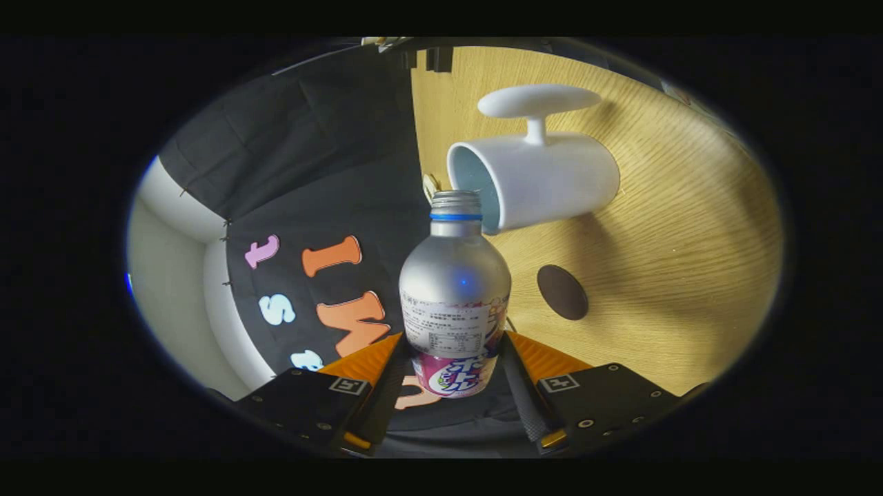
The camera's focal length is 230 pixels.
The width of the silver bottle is 56 mm.
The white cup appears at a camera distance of 85 mm.
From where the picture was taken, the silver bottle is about 101 mm away.
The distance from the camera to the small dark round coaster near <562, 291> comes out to 204 mm.
